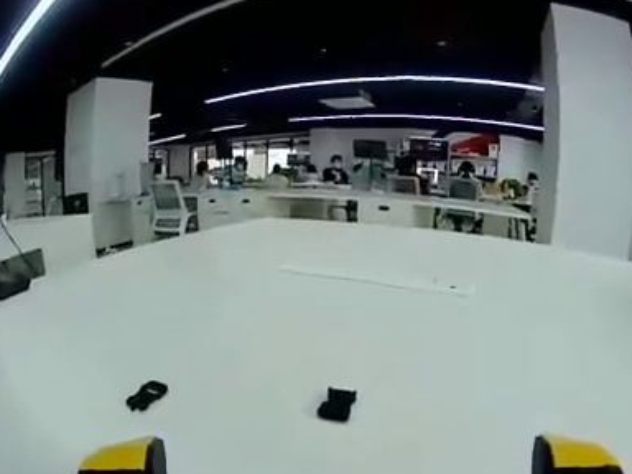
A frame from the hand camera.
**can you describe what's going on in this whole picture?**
a wide white tabletop fills the foreground, with two small black objects and a long thin white strip lying on it. behind it is an open office where several people sit at desks with monitors, between big white pillars. the ceiling is dark with long glowing light strips, and yellow and black gripper tips poke in at the bottom edge.

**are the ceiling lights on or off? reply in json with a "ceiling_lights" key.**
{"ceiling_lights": "on"}

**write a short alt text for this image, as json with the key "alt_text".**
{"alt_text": "view from a gripper over a white table with two small black objects, with people working in an office behind"}

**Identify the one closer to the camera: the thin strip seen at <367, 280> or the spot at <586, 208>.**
thin strip seen at <367, 280>

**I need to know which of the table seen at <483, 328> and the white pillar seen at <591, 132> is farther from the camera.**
white pillar

